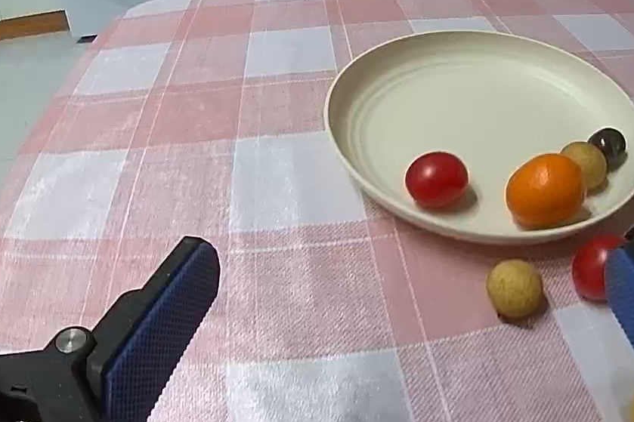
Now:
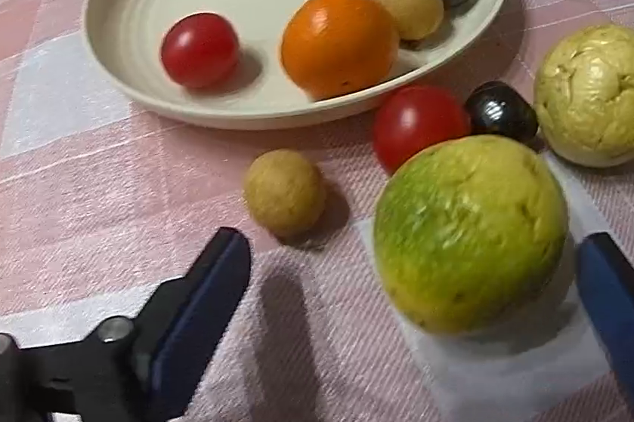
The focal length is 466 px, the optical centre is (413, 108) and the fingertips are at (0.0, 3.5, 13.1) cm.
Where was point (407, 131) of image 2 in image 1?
[601, 263]
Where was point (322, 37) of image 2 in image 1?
[545, 188]
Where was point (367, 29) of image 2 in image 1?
[574, 186]
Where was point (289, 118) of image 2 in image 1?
[509, 239]
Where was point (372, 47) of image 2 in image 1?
[575, 198]
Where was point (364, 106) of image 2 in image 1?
[561, 236]
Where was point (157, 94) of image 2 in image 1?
[405, 206]
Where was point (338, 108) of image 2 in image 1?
[545, 236]
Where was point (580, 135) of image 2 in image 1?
out of view
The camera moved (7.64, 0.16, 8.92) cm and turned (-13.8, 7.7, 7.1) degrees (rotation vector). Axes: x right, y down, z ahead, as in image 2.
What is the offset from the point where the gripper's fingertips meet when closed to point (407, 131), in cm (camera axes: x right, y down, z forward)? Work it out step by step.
Match in image 1: (601, 263)
Lens distortion: too large to triangulate
Depth by eye ≈ 16.1 cm
Right of the camera = (x - centre x) · depth / focal length = (407 - 413) · 16.1 / 466 = -0.2 cm
Down from the camera = (y - centre y) · depth / focal length = (131 - 108) · 16.1 / 466 = 0.8 cm
From the fingertips = (right, down, depth) - fingertips = (-0.2, 0.8, 16.1) - (0.0, 3.5, 13.1) = (-0.2, -2.7, 3.0) cm
Between the fingers? no
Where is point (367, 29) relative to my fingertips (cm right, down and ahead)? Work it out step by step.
Match in image 1: (574, 186)
Lens distortion: too large to triangulate
Depth by eye ≈ 18.1 cm
Right of the camera = (x - centre x) · depth / focal length = (367 - 413) · 18.1 / 466 = -1.8 cm
Down from the camera = (y - centre y) · depth / focal length = (29 - 108) · 18.1 / 466 = -3.1 cm
From the fingertips = (right, down, depth) - fingertips = (-1.8, -3.1, 18.1) - (0.0, 3.5, 13.1) = (-1.8, -6.6, 5.0) cm
Between the fingers? no
